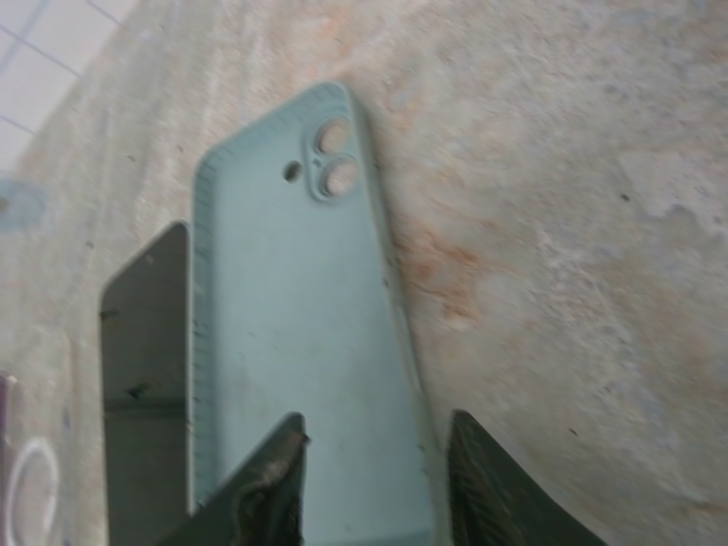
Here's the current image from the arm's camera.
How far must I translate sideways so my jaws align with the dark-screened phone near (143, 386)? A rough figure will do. left: 9 centimeters
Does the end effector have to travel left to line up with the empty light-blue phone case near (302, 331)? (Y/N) Y
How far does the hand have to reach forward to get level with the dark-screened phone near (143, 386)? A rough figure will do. 7 centimeters
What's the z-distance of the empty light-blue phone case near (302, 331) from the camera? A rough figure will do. 15 centimeters
